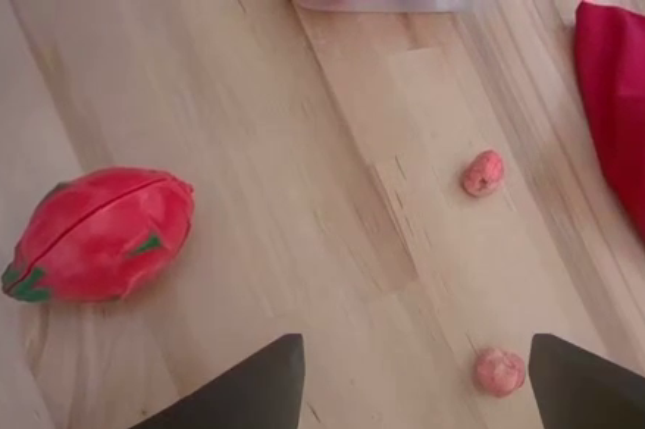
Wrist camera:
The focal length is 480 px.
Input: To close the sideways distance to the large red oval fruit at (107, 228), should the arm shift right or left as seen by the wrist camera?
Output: Left.
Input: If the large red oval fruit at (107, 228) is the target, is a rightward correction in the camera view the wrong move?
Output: Yes.
